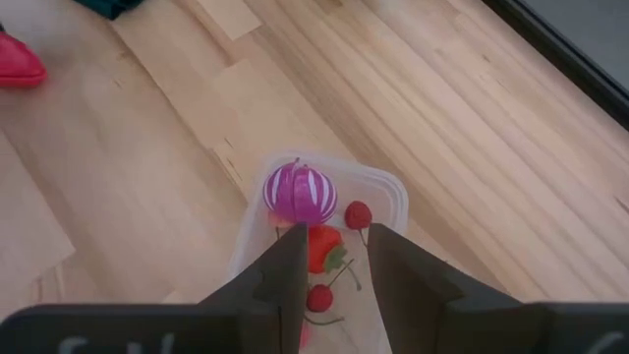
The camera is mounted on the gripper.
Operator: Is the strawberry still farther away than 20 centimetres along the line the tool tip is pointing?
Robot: no
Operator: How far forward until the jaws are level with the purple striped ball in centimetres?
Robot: 11.0 centimetres
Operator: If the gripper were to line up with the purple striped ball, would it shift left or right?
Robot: left
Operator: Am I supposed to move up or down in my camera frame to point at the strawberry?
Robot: down
